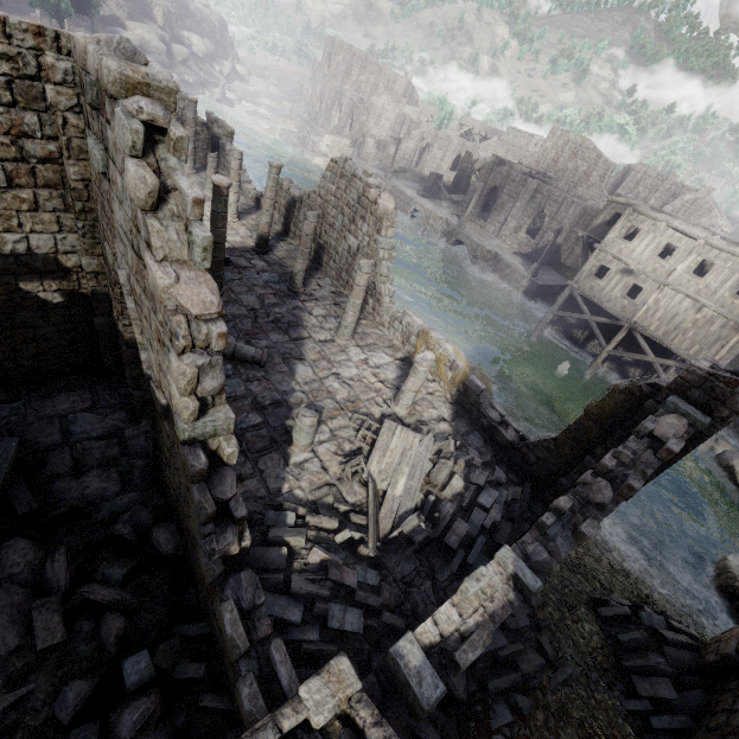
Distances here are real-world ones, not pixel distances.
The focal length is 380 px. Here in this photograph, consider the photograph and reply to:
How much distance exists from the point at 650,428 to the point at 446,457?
4.90m

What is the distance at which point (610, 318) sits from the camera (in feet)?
89.5

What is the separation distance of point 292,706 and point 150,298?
535cm

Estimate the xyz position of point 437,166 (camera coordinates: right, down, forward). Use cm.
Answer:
(1116, -3365, 6297)

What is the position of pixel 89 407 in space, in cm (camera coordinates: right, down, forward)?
(-649, 88, 880)

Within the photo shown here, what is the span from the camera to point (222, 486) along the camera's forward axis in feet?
18.5

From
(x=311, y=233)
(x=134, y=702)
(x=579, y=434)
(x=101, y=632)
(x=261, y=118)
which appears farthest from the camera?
(x=261, y=118)

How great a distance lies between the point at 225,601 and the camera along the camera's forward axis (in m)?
5.23

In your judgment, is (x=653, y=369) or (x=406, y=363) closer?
(x=406, y=363)

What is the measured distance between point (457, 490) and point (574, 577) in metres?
5.36

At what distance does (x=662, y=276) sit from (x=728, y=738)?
2308 cm

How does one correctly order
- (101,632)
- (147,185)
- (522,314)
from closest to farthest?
(147,185) → (101,632) → (522,314)

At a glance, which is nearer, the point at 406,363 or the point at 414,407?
the point at 414,407

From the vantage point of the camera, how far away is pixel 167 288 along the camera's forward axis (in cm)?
467

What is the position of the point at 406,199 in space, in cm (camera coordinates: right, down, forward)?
(441, -2052, 4590)

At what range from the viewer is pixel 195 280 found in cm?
485

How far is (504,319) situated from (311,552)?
2722cm

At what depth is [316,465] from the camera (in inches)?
382

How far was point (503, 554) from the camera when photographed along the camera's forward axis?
22.1 ft

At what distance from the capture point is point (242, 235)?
18.9 m

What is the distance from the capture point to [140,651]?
547cm

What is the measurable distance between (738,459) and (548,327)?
46.4 ft

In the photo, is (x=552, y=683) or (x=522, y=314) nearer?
(x=552, y=683)
